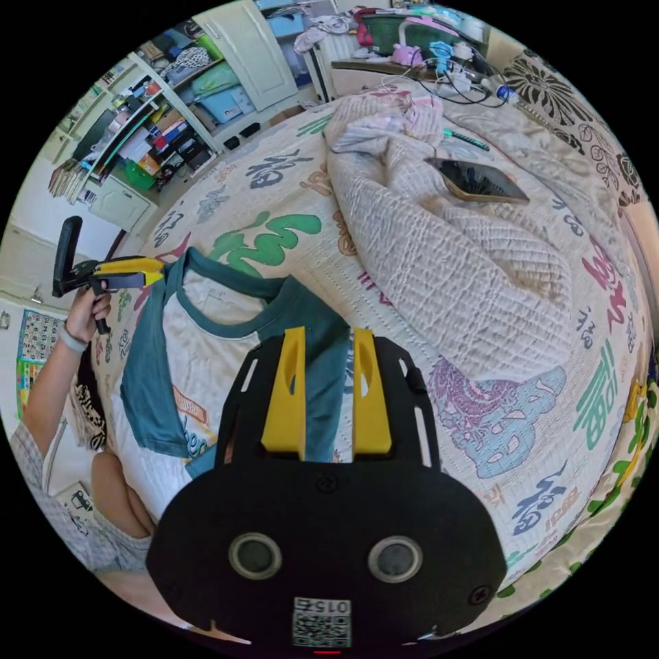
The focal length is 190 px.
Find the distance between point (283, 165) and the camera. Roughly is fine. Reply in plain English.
The camera is separated from point (283, 165) by 21 cm.
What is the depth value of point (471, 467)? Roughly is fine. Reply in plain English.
The camera depth at point (471, 467) is 13 cm.
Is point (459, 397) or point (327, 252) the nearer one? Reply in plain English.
Comparing how far point (459, 397) and point (327, 252) are from the camera, the nearer is point (459, 397).
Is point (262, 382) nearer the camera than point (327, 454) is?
Yes.
